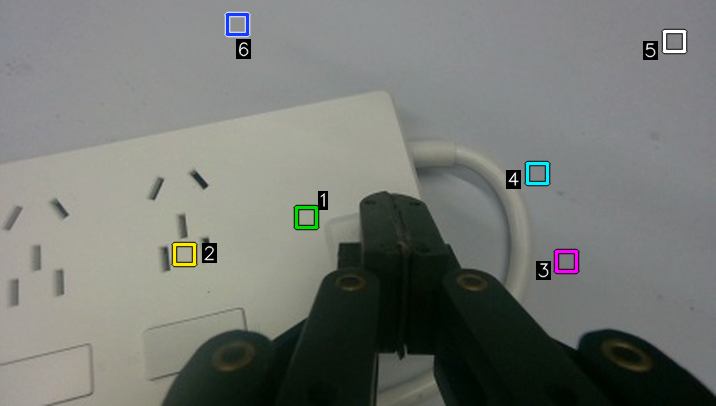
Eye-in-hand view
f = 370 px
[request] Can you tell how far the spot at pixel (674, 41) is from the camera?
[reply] Roughly 6.6 inches.
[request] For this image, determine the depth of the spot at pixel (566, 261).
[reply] Looks like 5.5 inches.
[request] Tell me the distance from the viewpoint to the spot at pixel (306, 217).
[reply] 4.6 inches.
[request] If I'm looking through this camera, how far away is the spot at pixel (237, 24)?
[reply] I'd estimate 6.5 inches.
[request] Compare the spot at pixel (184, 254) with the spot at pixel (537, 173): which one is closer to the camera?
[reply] The spot at pixel (184, 254) is closer.
